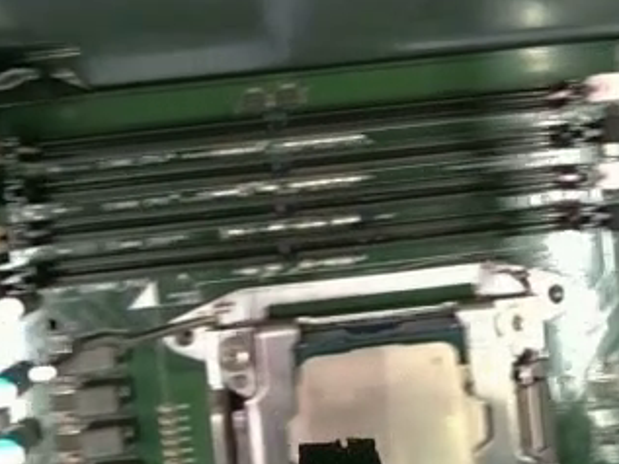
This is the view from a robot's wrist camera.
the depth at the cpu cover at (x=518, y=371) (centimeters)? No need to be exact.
19 centimeters

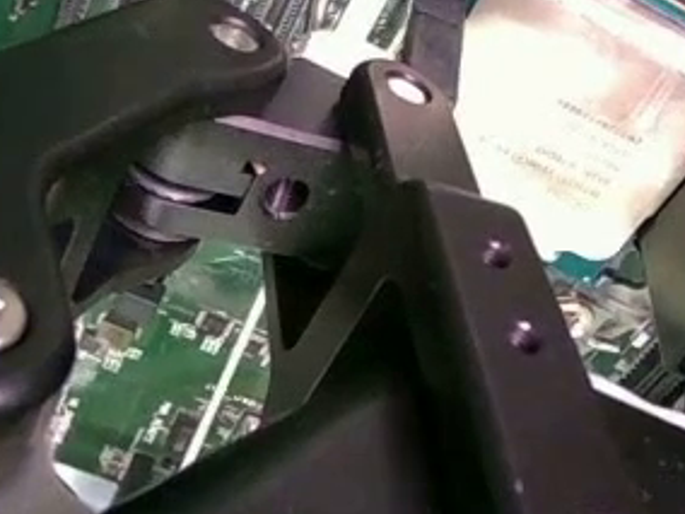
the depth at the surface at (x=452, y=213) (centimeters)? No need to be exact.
9 centimeters

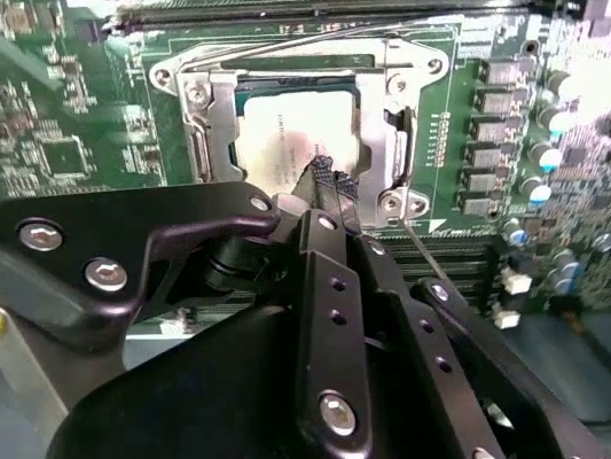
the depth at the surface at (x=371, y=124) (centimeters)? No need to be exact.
15 centimeters

